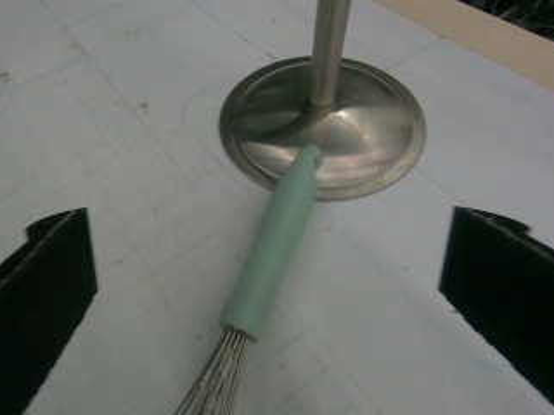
Which is nearer to bumping into the top border of the picture: the pale green handle or the whisk?
=> the pale green handle
In pixel coordinates with the origin at the top-left and y increasing downward, which has the smaller y value: the pale green handle or the whisk?
=> the pale green handle
